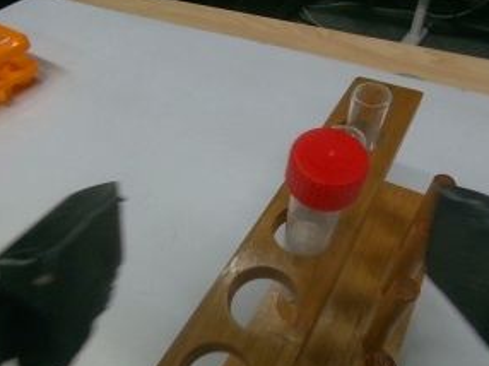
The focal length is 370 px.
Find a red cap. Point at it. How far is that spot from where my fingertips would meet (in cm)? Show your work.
Where the fingertips would meet: at (264, 204), depth ≈ 11.2 cm
Red cap: at (327, 170), depth ≈ 9.3 cm
Forward = object depth - fingertip depth = 9.3 - 11.2 = -1.9 cm
Right of the fingertips ≈ 1.4 cm
Down from the fingertips ≈ -1.0 cm
Straight-line distance = √(forward² + right² + down²) = √((-1.9)² + 1.4² + (-1.0)²) = 2.6 cm
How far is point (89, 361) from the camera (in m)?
0.193
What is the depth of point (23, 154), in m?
0.311
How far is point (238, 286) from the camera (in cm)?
12.9
